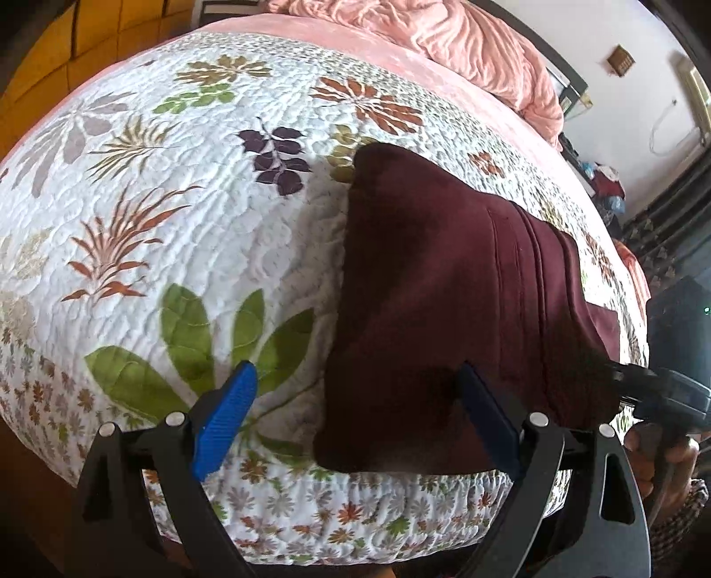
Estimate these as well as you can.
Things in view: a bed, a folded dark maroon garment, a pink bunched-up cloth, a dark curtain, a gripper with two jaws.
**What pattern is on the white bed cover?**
It has a pattern of leaves and small flowers in colours such as green, rust and purple.

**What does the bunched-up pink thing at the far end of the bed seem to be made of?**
It seems to be made of soft fabric.

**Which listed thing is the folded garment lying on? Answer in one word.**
Bed

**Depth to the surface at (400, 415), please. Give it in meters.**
0.111 m.

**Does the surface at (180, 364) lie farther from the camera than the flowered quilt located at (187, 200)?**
No.

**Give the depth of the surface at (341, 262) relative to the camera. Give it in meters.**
0.173 m.

